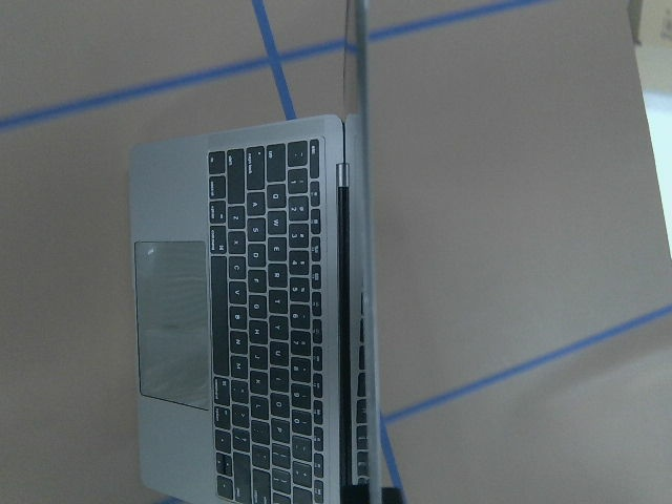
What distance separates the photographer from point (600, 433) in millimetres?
589

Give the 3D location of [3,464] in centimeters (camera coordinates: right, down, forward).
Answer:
(-31.0, 19.7, 45.1)

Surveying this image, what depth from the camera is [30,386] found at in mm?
448

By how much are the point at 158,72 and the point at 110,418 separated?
328mm

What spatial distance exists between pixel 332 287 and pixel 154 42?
0.956ft

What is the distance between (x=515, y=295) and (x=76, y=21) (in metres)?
0.508

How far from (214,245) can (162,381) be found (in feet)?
0.454

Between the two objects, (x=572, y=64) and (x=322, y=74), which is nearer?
(x=322, y=74)

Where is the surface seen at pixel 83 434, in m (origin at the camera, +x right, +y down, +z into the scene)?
(-0.241, 0.172, 0.463)

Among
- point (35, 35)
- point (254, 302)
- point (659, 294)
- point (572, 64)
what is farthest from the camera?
point (659, 294)

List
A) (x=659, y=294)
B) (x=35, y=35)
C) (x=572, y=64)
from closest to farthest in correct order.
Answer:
(x=35, y=35) → (x=572, y=64) → (x=659, y=294)

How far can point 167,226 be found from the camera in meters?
0.409

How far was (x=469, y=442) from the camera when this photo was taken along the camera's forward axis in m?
0.553

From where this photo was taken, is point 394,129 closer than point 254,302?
No

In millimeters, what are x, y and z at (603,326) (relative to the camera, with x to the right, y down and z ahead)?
(314, 85, 571)

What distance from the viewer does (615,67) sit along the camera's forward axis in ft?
1.759

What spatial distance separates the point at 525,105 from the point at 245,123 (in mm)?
296

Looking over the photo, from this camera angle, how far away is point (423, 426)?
539 mm

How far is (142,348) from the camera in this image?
43.9cm

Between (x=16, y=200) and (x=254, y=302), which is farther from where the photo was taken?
(x=16, y=200)

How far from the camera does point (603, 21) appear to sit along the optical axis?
20.74 inches

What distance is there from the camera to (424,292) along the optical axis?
52.0cm

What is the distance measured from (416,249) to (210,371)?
0.244 metres
